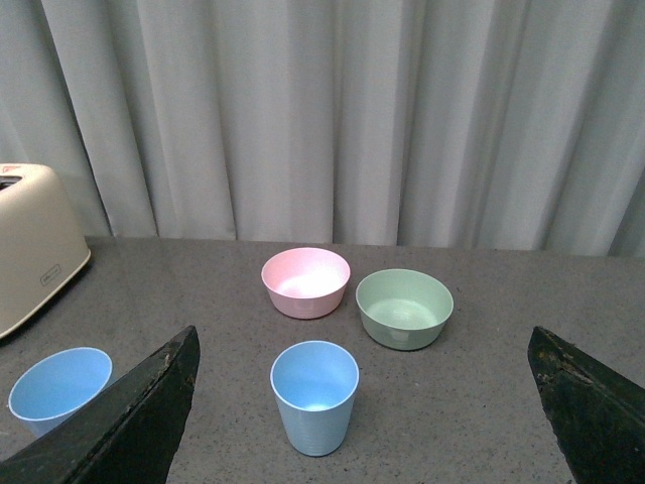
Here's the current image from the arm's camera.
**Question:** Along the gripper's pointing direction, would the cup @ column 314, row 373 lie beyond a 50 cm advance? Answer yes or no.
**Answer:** No.

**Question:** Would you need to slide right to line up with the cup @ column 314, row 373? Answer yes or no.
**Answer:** No.

